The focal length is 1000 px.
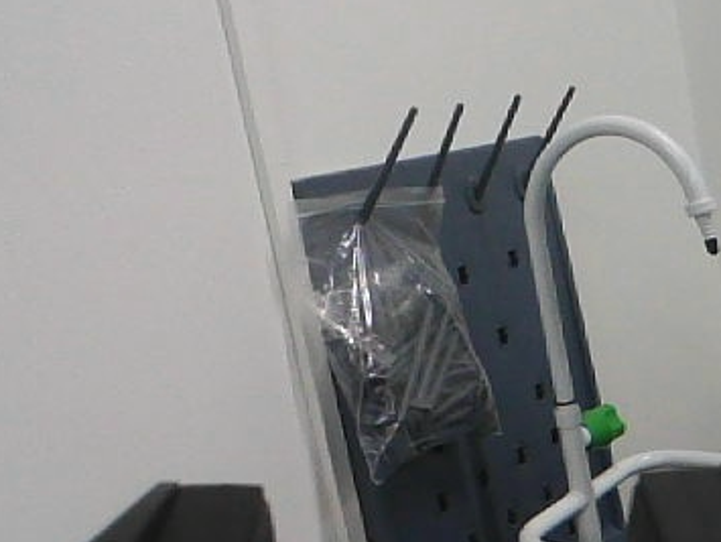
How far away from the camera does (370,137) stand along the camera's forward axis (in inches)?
40.85

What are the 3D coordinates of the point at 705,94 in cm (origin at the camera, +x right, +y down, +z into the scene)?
(51.9, -26.7, 146.7)

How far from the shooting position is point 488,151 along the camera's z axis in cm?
112.5

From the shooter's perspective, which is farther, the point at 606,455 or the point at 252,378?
the point at 606,455

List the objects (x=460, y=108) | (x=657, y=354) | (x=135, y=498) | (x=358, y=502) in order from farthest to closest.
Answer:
(x=657, y=354)
(x=460, y=108)
(x=358, y=502)
(x=135, y=498)

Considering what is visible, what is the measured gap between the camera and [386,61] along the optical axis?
106.3 cm

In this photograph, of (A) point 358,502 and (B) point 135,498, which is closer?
(B) point 135,498

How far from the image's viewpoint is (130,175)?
2.779 feet

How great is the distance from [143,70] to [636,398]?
0.814 metres

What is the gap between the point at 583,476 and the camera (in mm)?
974

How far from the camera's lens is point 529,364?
1150 mm

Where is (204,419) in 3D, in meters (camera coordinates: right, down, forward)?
(-0.135, 0.129, 0.877)

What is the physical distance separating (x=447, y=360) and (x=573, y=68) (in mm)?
530

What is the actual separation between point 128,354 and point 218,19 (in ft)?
1.034

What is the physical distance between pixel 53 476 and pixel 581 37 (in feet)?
2.928

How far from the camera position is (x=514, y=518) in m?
1.110

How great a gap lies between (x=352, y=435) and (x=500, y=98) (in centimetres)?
47.3

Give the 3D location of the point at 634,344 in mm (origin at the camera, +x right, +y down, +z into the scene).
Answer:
(377, 101, 1344)

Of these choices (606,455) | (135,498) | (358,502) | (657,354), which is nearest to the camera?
(135,498)

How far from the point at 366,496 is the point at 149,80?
0.433 m

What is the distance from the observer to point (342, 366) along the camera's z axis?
92.6 centimetres

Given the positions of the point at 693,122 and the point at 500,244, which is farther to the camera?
the point at 693,122

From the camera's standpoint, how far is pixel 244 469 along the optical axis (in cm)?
90.0
